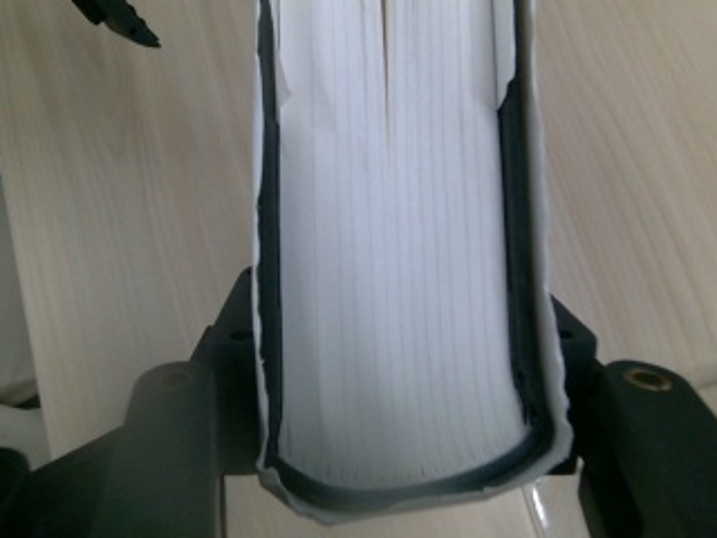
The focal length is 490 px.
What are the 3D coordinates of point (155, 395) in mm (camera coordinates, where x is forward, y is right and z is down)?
(65, -28, 17)

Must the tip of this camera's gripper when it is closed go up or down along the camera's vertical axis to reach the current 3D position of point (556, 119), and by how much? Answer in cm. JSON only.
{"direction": "up", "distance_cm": 9.7}

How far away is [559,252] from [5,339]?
0.405 metres

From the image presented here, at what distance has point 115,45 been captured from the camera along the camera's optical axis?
0.979ft

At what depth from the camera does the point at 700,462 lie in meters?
0.057

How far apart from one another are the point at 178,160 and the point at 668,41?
0.313 meters

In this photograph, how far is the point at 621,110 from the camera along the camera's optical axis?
0.993 feet

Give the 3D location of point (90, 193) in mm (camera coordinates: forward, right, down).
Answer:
(281, -159, -45)

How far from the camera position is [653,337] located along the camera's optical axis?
0.920 feet

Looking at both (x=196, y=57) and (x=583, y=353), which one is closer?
(x=583, y=353)

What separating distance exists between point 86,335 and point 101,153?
0.357ft

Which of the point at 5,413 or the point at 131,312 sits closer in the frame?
the point at 131,312

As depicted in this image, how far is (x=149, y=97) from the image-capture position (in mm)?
294

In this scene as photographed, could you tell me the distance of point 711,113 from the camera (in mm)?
304

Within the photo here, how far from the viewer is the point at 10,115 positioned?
0.939 feet

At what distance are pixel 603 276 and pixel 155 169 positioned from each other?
0.270 meters

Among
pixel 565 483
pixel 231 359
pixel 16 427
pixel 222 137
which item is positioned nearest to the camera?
pixel 231 359

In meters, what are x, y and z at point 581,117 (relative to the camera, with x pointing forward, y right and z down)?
(0.301, 0.135, -0.092)

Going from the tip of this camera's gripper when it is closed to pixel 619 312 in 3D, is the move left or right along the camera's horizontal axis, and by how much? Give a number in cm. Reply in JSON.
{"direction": "right", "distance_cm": 14.4}

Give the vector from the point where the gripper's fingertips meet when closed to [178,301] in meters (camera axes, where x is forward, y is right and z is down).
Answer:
(0.160, -0.106, 0.012)

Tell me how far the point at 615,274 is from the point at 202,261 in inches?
9.35

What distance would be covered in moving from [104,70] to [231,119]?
3.46 inches

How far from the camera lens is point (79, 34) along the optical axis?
29.9 cm

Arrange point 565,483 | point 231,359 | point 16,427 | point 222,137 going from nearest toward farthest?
point 231,359 < point 565,483 < point 222,137 < point 16,427

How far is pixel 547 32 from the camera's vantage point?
0.310 metres

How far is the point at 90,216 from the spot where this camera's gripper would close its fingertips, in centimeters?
23.4

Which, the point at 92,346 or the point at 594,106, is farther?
the point at 594,106
